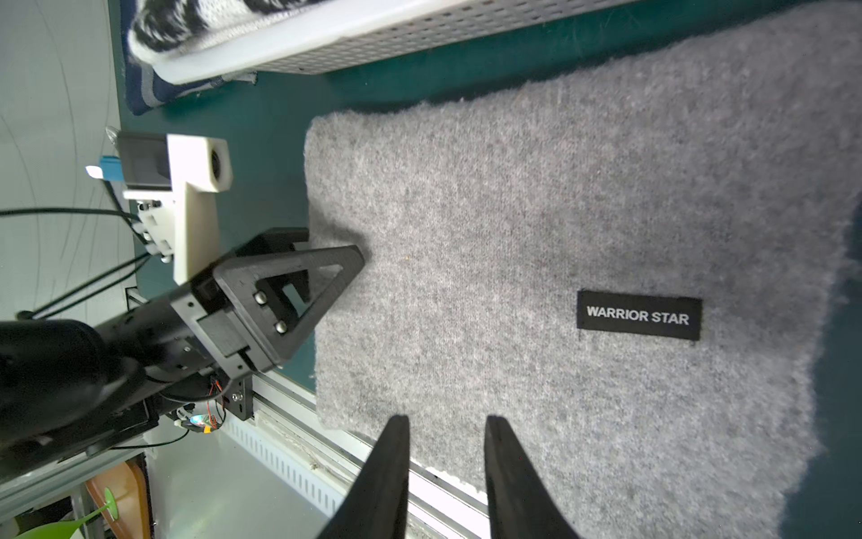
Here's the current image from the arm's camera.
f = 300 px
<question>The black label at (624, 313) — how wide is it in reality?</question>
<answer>1.8 centimeters</answer>
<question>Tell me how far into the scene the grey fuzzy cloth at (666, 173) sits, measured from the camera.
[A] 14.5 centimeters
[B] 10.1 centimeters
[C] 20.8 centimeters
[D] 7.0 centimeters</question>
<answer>A</answer>
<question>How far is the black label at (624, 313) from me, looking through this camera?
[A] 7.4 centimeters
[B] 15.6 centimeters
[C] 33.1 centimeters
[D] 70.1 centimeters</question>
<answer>B</answer>
